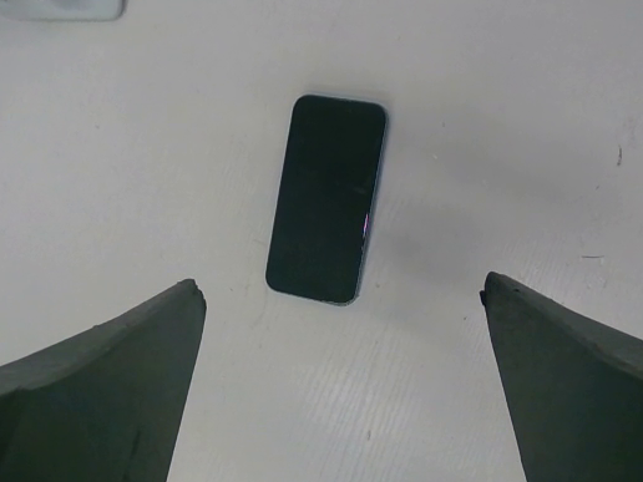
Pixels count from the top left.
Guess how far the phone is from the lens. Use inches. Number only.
13.8
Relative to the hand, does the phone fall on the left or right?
left
